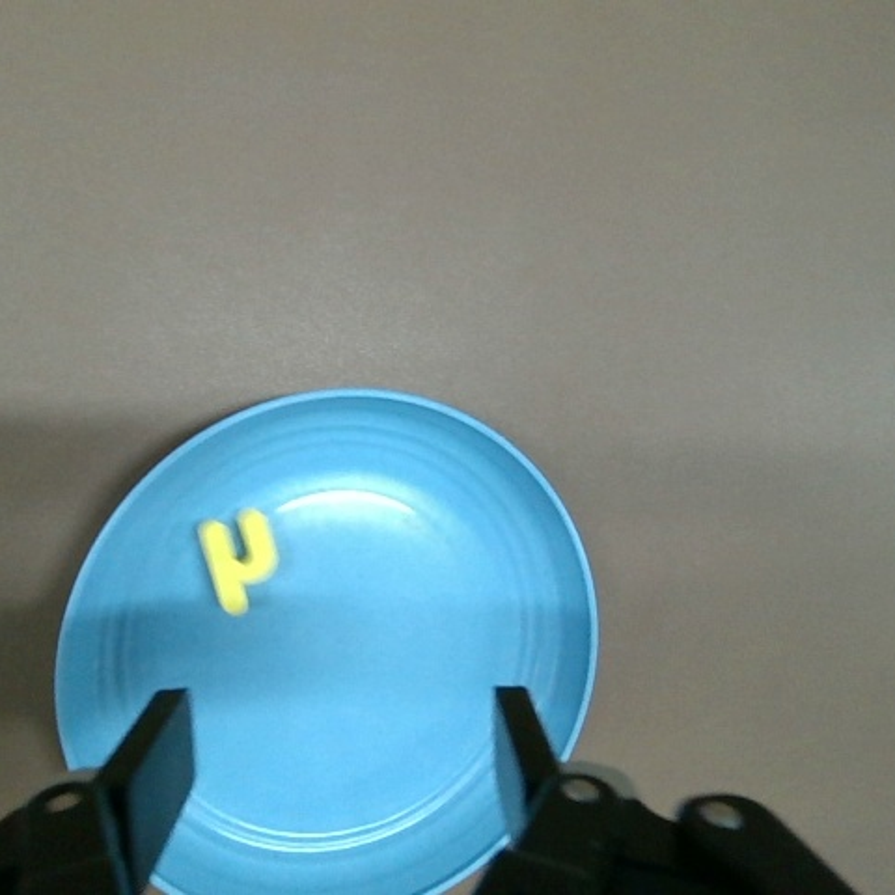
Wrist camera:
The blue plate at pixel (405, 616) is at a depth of 29 cm.
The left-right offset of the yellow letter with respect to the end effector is 4 cm to the left.
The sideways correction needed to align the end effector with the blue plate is 2 cm to the right.
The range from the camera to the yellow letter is 26 cm.
